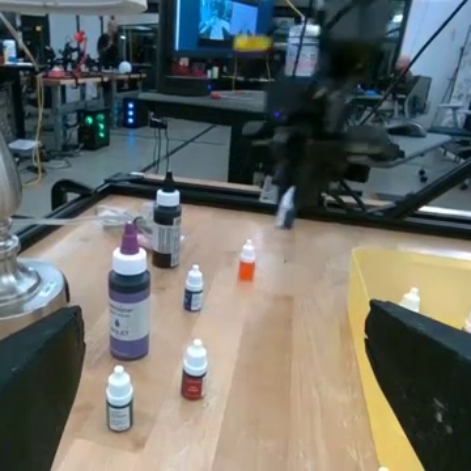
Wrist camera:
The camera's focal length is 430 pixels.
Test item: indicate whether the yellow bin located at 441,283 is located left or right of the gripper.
right
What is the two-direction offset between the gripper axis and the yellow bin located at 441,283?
0.256 metres right, 0.135 metres down
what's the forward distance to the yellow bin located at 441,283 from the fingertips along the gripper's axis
0.297 metres
